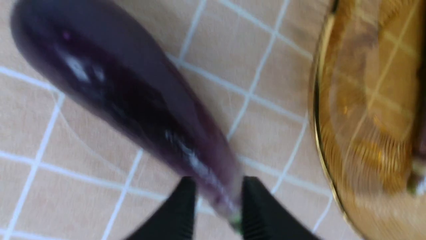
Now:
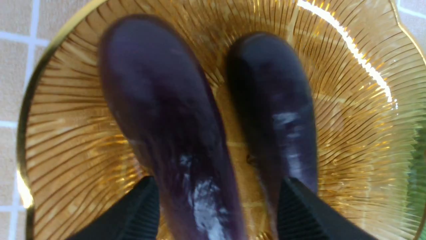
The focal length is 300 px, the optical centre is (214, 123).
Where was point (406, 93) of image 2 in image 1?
out of view
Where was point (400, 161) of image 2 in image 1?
out of view
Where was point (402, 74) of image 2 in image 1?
out of view
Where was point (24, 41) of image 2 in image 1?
out of view
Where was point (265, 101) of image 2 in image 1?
out of view
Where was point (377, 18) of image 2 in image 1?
out of view
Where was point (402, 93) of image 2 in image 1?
out of view
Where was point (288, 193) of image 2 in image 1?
on the gripper
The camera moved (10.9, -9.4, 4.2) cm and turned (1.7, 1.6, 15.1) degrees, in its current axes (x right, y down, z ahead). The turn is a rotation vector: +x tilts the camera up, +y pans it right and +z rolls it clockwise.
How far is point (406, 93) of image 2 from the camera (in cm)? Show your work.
Match in image 1: out of view, so can't triangulate
Depth by eye ≈ 20.3 cm
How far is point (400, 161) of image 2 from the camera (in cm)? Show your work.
Match in image 1: out of view, so can't triangulate
Depth by eye ≈ 22.1 cm
